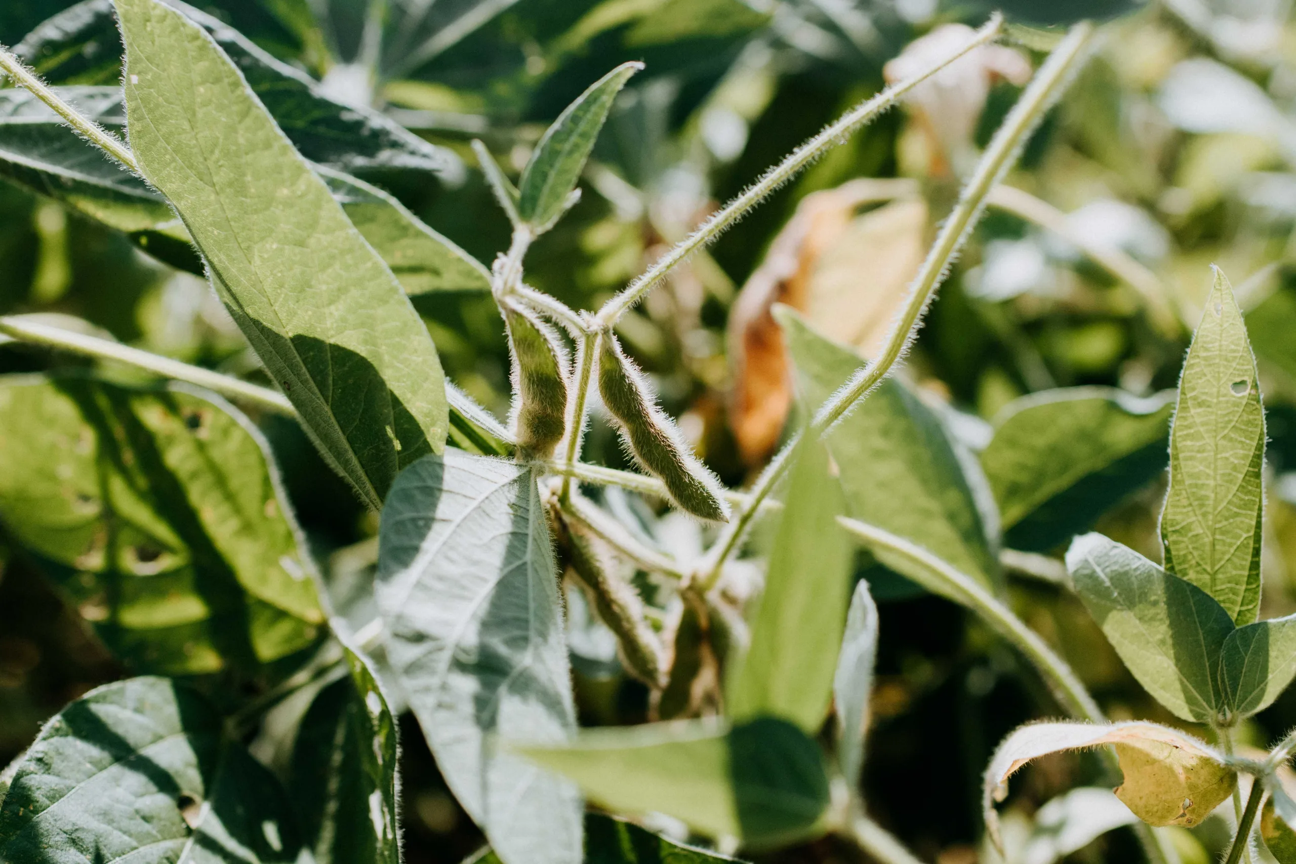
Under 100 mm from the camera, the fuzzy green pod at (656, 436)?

No.

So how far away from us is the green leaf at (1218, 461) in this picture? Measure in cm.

21 cm.

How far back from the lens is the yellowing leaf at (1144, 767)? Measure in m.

0.20 m.

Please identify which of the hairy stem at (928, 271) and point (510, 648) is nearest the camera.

Point (510, 648).

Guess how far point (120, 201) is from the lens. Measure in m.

0.24 m.

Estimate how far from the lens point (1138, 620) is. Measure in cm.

21 cm.

